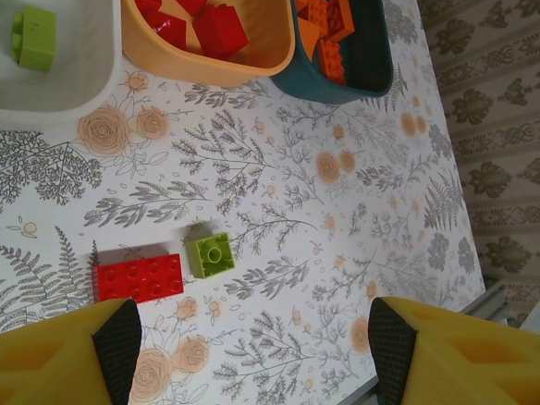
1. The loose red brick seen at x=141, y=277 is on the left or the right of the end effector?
left
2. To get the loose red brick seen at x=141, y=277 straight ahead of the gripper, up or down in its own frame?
down
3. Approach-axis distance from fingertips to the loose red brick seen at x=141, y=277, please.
about 138 millimetres
